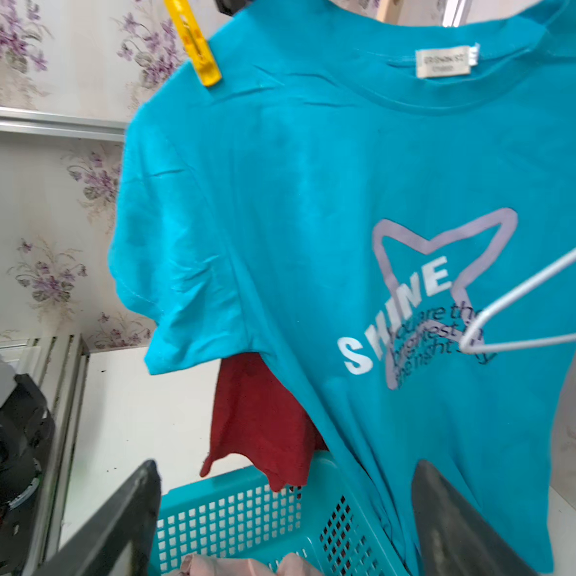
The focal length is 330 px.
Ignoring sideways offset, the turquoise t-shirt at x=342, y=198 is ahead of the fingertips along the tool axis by 0.19 m.
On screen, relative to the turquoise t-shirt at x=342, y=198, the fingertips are lower.
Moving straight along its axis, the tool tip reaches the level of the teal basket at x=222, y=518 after 0.16 m.
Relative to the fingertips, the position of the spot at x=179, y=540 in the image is lower.
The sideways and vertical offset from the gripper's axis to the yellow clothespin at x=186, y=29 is 0.06 m to the left and 0.13 m up.
